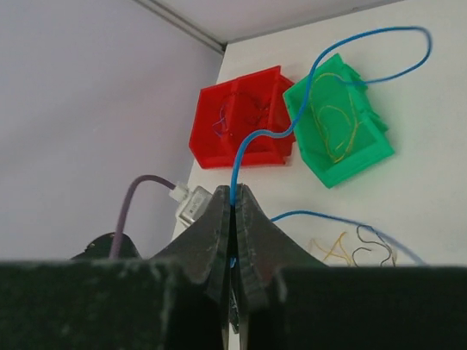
<question>Does the green plastic bin at [339, 130] fall inside the right half of the frame?</question>
<answer>Yes.</answer>
<question>Panning which way, right or left, would be a mistake if you want the green plastic bin at [339, 130] centred in the shot?</question>
<answer>Left.</answer>
